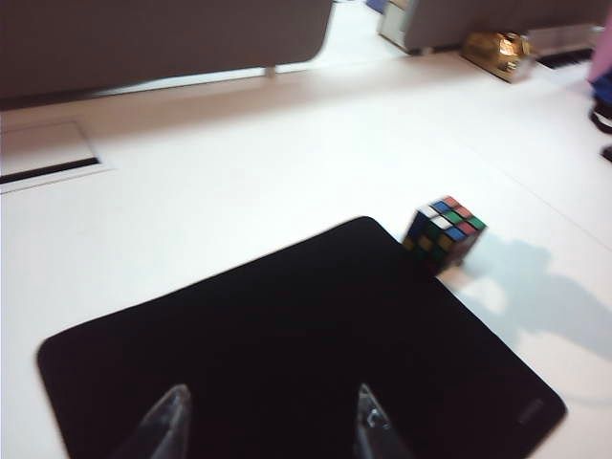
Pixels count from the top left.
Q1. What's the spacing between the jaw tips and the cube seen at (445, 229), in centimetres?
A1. 39.1 cm

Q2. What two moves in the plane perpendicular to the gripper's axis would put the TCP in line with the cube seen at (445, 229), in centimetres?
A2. 14.3 cm right / 14.1 cm down

